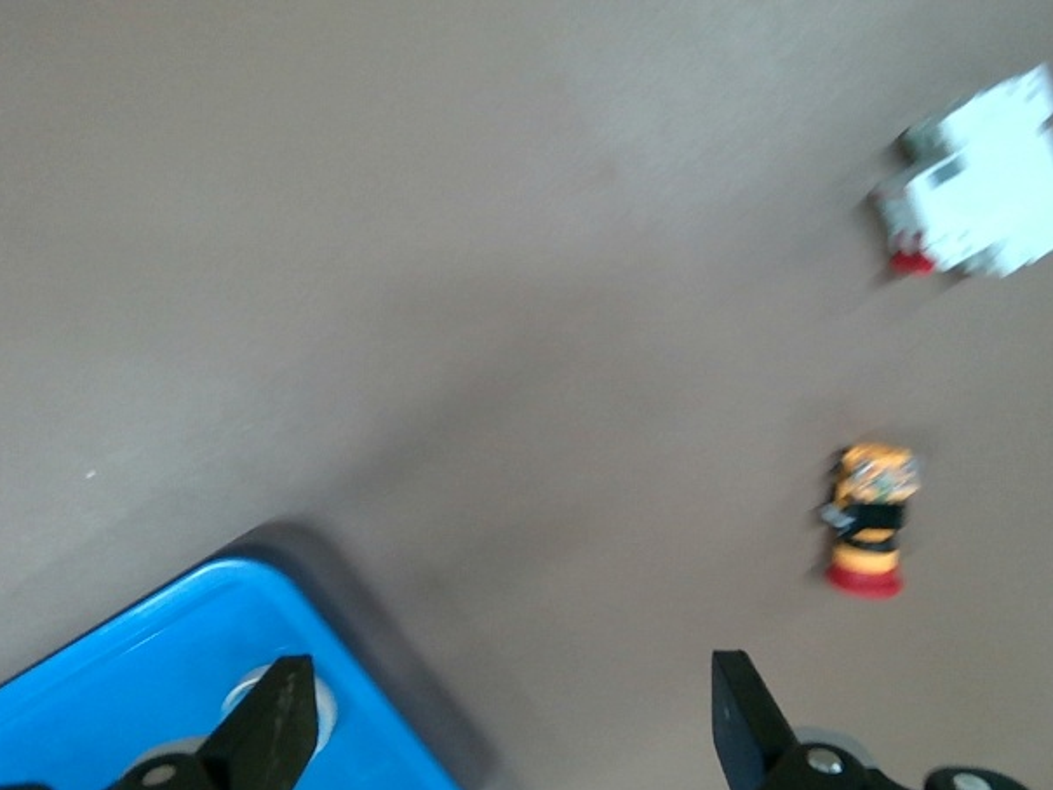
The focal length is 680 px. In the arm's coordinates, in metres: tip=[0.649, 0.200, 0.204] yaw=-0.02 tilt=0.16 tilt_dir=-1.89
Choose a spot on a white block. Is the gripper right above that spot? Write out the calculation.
White block: at (989, 183)
Where the gripper would land: (551, 430)
Offset right in the image ≈ 0.196 m
Offset up in the image ≈ 0.122 m
Image right, in the arm's axes = (cos(yaw), sin(yaw)) = (cos(-0.02), sin(-0.02)) = (1.000, -0.020)
Image up, in the arm's axes = (-sin(yaw), cos(yaw)) = (0.020, 1.000)
Move = offset right · image right + offset up · image up = 0.196 · (1.000, -0.020) + 0.122 · (0.020, 1.000) = (0.198, 0.118) m
Goal = tip + move = (0.649, 0.200) + (0.198, 0.118) = (0.847, 0.318) m
Length of the move = √(0.198² + 0.118²) = 0.230 m
Lined up (within 0.02 m)? 0.230 ≥ 0.02, so no
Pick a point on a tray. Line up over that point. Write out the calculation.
Tray: at (119, 707)
Where the gripper would land: (551, 430)
Offset right in the image ≈ -0.269 m
Offset up in the image ≈ -0.177 m
Image right, in the arm's axes = (cos(yaw), sin(yaw)) = (cos(-0.02), sin(-0.02)) = (1.000, -0.020)
Image up, in the arm's axes = (-sin(yaw), cos(yaw)) = (0.020, 1.000)
Move = offset right · image right + offset up · image up = -0.269 · (1.000, -0.020) + (-0.177) · (0.020, 1.000) = (-0.273, -0.172) m
Goal = tip + move = (0.649, 0.200) + (-0.273, -0.172) = (0.376, 0.028) m
Length of the move = √((-0.273)² + (-0.172)²) = 0.323 m
Lined up already (within 0.02 m)? 0.323 ≥ 0.02, so no
